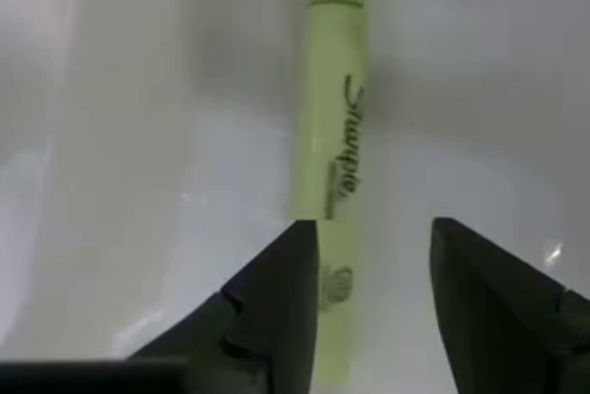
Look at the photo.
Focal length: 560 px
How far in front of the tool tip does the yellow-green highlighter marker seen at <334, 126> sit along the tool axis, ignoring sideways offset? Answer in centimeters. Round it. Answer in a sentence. The forward distance from the fingertips along the gripper's pointing direction to the yellow-green highlighter marker seen at <334, 126> is 3 cm.
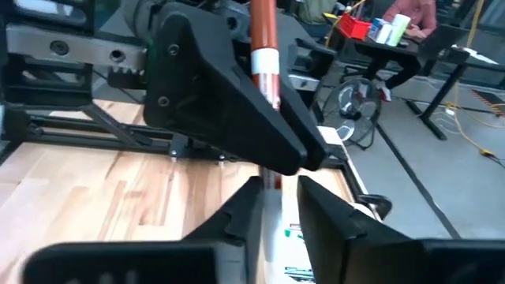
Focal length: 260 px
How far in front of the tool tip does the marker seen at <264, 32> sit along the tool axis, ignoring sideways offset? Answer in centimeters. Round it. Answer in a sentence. The forward distance from the fingertips along the gripper's pointing direction to the marker seen at <264, 32> is 2 cm.
